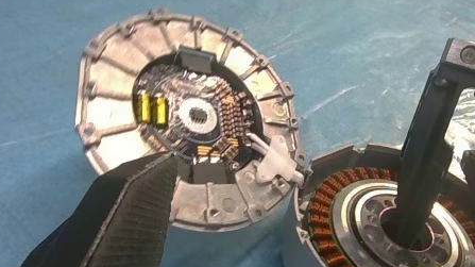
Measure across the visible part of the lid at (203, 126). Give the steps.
True size ≈ 9.1 cm
Opposite edges: (86, 47), (292, 186)
Size in pixels = √((292 - 86)² + (186 - 47)²) = 249 px
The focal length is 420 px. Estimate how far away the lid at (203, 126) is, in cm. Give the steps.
Distance from the camera = focal length × true size / size in pixels = 420 × 9.1 / 249 = 15.3 cm
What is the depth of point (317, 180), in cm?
17.8
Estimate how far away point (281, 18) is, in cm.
36.3
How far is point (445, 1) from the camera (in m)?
0.509
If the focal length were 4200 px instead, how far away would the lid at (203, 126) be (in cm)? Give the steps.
Distance from the camera = focal length × true size / size in pixels = 4200 × 9.1 / 249 = 153.5 cm
